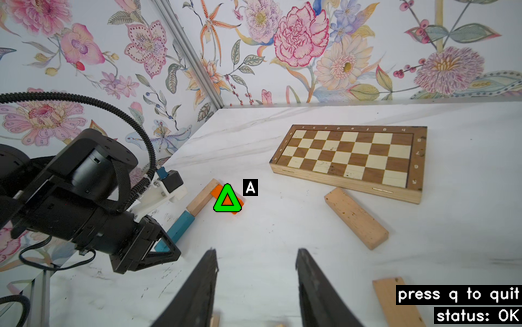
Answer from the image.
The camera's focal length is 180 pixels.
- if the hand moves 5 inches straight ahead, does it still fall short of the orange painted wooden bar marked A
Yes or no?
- Yes
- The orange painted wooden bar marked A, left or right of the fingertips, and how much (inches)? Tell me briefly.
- Just about 2.4 inches to the left.
